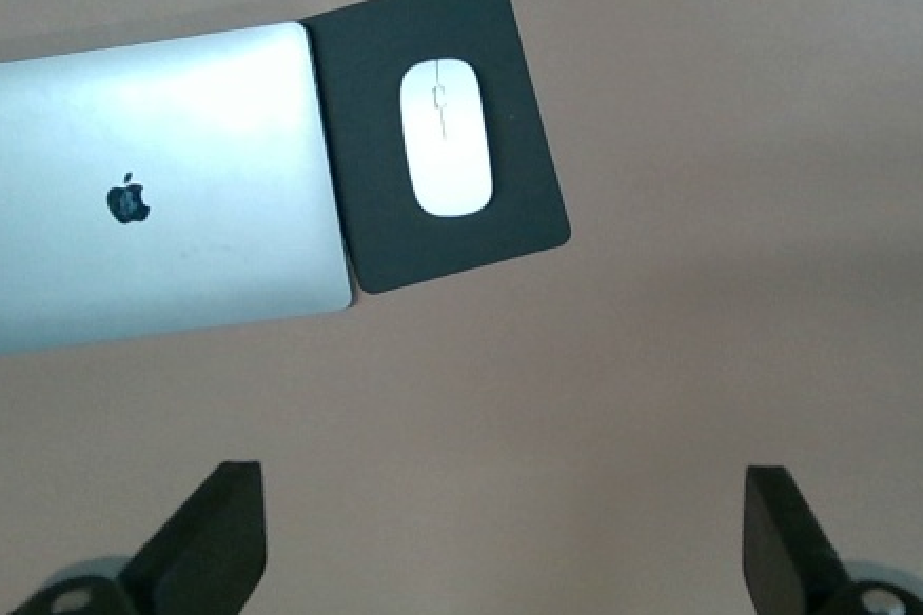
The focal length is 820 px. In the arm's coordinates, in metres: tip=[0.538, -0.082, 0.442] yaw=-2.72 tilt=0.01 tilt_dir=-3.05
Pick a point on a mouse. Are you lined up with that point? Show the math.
Mouse: pixel (437, 95)
Where the gripper would land: (535, 227)
Gap right in the picture ~ -0.067 m
Gap up in the picture ~ 0.097 m
Picture right, in the arm's axes = (cos(yaw), sin(yaw)) = (cos(-2.72), sin(-2.72)) = (-0.912, -0.409)
Picture up, in the arm's axes = (-sin(yaw), cos(yaw)) = (0.409, -0.912)
Move = gap right * picture right + gap up * picture up = -0.067 * (-0.912, -0.409) + 0.097 * (0.409, -0.912) = (0.101, -0.061) m
Goal = tip + move = (0.538, -0.082) + (0.101, -0.061) = (0.639, -0.143) m
Distance to move = sqrt(0.101**2 + (-0.061)**2) = 0.118 m
Lined up (within 0.02 m)? 0.118 >= 0.02, so no
